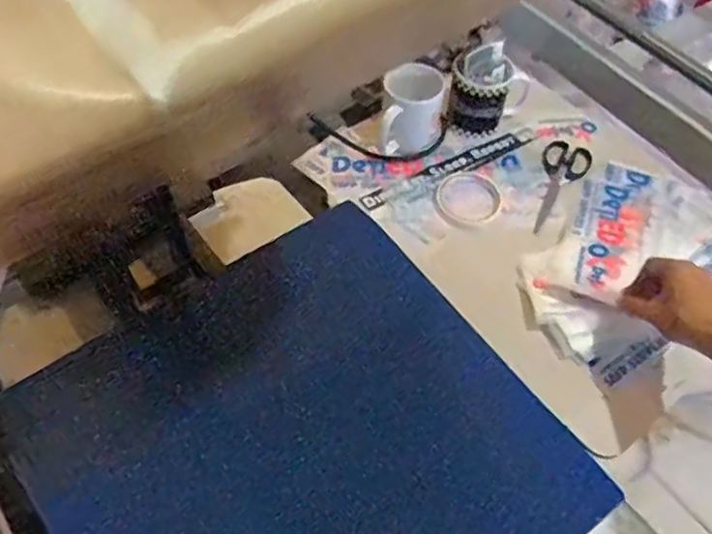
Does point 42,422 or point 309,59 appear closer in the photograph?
point 42,422

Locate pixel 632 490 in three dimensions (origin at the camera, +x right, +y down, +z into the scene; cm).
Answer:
(58.4, 47.4, 136.3)

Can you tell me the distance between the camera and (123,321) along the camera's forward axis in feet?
2.27

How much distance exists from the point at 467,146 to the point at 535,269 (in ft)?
0.71

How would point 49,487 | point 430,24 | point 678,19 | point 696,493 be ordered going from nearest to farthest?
1. point 49,487
2. point 430,24
3. point 696,493
4. point 678,19

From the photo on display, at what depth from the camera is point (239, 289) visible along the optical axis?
2.284ft

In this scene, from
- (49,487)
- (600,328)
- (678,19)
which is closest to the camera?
(49,487)

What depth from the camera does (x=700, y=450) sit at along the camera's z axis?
4.492 ft

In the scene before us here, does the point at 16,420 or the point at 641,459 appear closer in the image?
the point at 16,420

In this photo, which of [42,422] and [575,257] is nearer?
[42,422]

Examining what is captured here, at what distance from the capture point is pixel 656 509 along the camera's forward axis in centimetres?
134.3

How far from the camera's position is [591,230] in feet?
2.65

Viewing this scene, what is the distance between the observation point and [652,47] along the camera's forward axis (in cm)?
101.1

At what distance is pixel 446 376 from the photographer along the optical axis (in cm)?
62.3

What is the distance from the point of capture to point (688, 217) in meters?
0.82

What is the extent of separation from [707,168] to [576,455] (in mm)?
737

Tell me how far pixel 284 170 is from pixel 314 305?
0.838 feet

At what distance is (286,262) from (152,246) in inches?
5.81

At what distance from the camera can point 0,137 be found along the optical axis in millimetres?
128

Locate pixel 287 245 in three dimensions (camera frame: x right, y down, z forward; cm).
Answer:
(-7.4, -2.3, 69.5)

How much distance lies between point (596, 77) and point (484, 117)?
1.442 feet

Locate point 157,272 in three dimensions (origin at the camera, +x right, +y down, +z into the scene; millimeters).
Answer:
(-216, 6, 699)

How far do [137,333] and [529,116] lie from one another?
611mm
